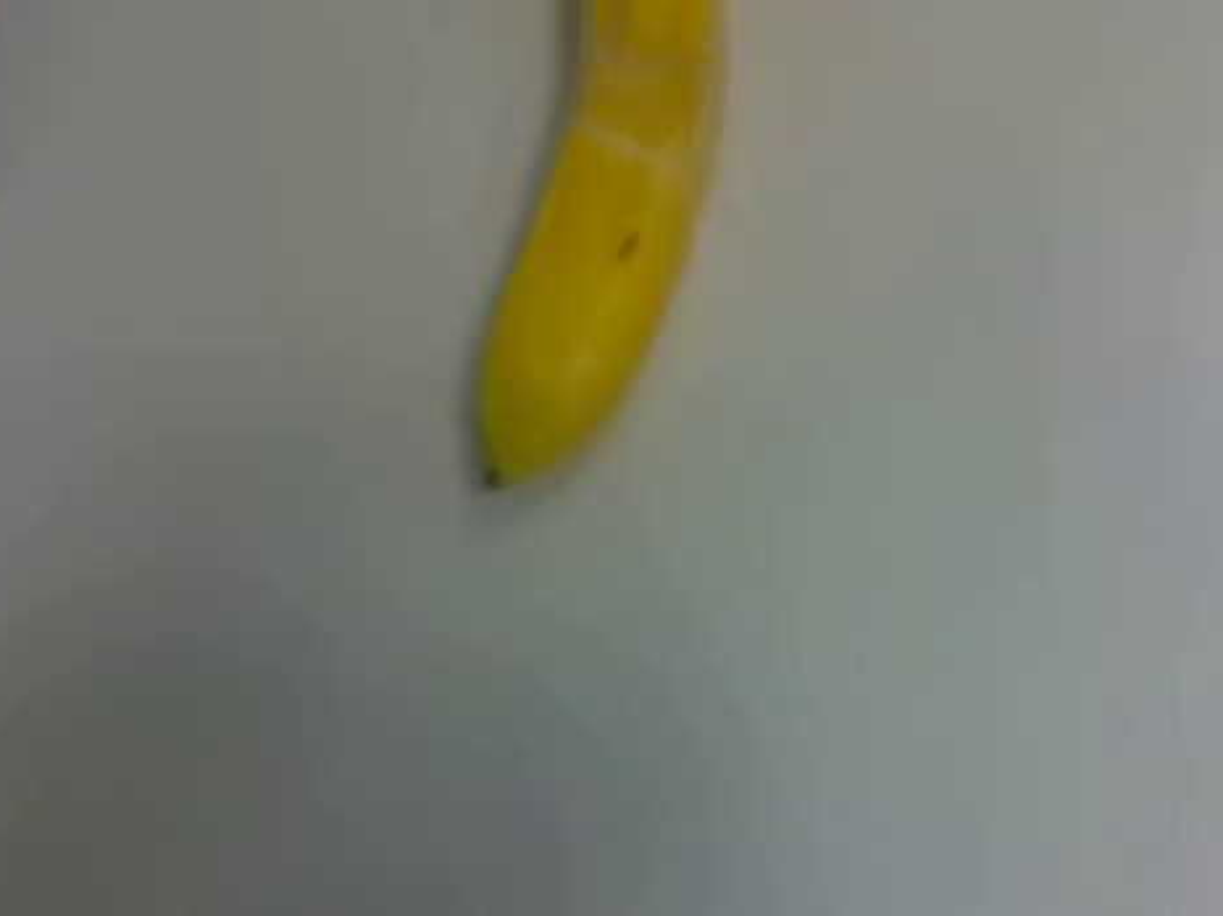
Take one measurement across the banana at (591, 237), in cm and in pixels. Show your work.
Actual size ≈ 3.2 cm
Edges: (534, 221), (681, 263)
Size in the image = √((681 − 534)² + (263 − 221)²) = 153 px
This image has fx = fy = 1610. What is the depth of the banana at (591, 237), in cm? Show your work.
Distance = focal length × actual size ÷ size in the image = 1610 × 3.2 ÷ 153 = 33.7 cm
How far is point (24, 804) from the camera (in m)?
0.34
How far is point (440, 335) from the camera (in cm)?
36.0
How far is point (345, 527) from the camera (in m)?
0.35
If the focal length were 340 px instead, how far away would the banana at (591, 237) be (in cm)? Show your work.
Distance = focal length × actual size ÷ size in the image = 340 × 3.2 ÷ 153 = 7.1 cm
